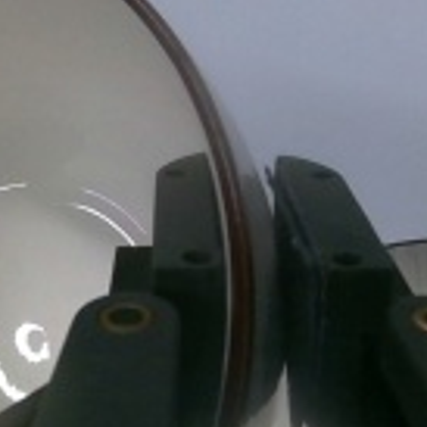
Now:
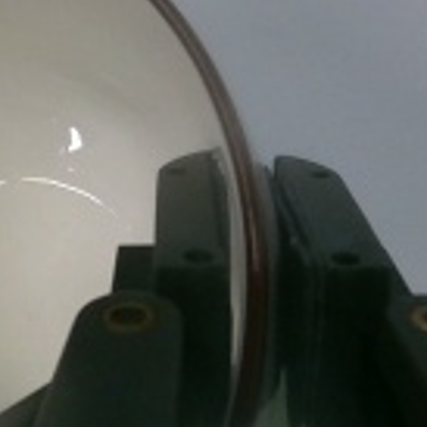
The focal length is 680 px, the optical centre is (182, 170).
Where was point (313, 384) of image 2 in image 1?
on the gripper
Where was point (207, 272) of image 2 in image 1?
on the gripper
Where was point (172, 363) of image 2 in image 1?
on the gripper
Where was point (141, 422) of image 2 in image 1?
on the gripper
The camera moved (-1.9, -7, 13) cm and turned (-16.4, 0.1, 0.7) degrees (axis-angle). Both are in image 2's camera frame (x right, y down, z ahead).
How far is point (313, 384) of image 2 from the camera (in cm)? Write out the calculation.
In image 1: it moves with the camera, so can't triangulate
Estimated depth ≈ 7.6 cm
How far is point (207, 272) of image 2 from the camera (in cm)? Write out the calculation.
In image 1: it moves with the camera, so can't triangulate
Estimated depth ≈ 7.5 cm
